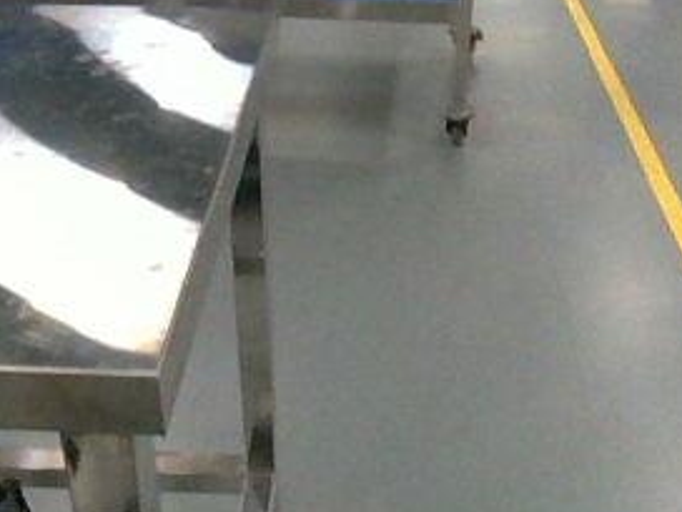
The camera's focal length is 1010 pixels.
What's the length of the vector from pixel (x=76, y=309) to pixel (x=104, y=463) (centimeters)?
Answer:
Somewhere around 8.1 centimeters.
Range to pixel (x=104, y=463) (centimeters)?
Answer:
Depth: 51.2 centimeters.
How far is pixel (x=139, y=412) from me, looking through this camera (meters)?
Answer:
I'd estimate 0.487 meters.
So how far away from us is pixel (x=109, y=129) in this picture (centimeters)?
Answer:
Depth: 75.5 centimeters.
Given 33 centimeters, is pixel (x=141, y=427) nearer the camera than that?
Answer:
No
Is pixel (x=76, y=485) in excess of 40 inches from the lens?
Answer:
No
